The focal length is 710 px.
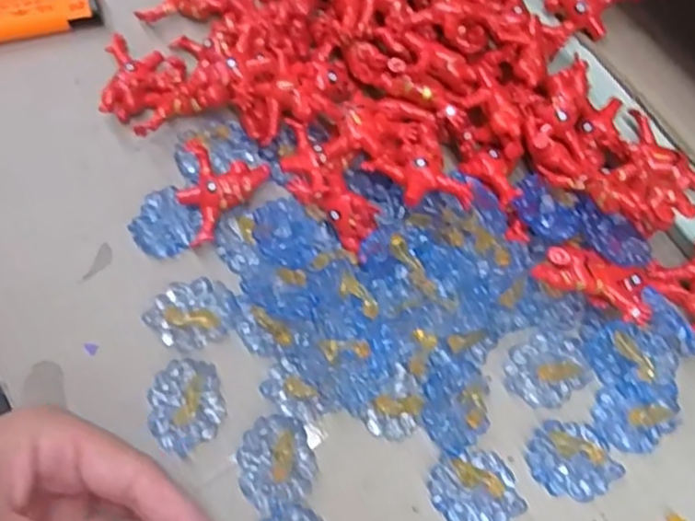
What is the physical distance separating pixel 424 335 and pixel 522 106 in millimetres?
114

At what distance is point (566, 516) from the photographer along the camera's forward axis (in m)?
0.29

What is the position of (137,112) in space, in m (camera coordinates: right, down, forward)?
(-0.102, -0.072, 0.352)

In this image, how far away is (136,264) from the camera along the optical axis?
329mm

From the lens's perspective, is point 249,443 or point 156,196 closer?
point 249,443

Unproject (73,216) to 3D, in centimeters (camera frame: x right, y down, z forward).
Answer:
(-12.9, -2.1, 34.0)

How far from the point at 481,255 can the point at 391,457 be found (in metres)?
0.10

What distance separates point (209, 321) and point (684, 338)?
0.20m

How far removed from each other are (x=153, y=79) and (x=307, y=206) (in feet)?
0.33

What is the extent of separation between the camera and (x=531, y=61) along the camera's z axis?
1.065 feet

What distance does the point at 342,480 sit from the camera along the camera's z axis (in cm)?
30.2

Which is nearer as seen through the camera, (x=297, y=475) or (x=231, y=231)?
(x=297, y=475)

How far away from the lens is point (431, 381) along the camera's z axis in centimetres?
30.0

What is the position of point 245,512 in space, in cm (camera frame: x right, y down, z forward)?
(-4.1, 10.3, 29.1)

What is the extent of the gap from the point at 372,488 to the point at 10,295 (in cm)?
18.2

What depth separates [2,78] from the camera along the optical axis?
368mm

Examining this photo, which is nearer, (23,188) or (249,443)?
(249,443)

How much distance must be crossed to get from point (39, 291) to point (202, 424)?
0.10 m

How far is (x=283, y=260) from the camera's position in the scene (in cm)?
30.9

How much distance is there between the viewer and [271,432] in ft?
0.98

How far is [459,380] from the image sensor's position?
0.30 metres
